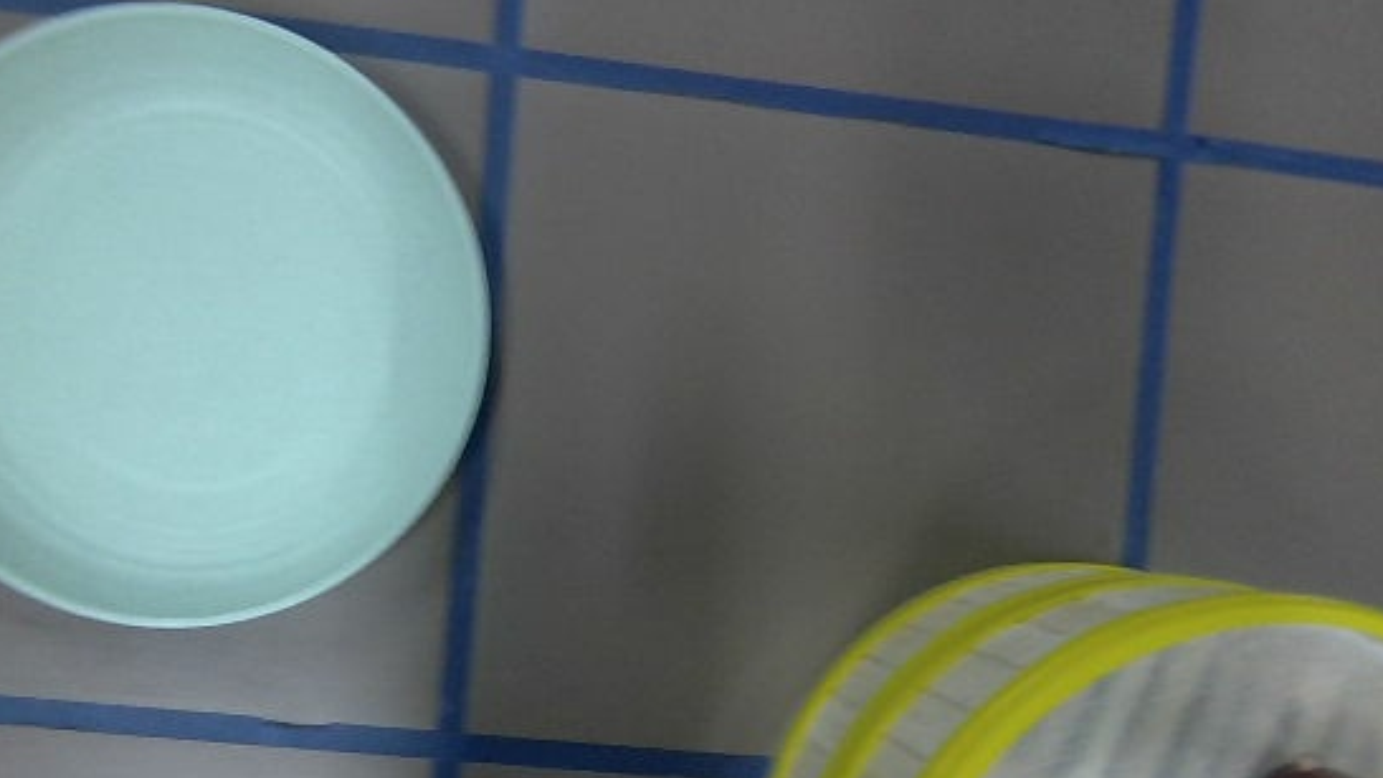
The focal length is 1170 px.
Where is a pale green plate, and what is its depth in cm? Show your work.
Pixel: (168, 282)
Opposite edges: (167, 6), (167, 624)
Size in pixels = 624 - 6 = 618 px
Actual size ≈ 20.5 cm
Distance = focal length · actual size / size in pixels = 1170 · 20.5 / 618 = 38.8 cm
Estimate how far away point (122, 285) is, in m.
0.410
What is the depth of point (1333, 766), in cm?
34.6
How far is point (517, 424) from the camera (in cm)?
42.0
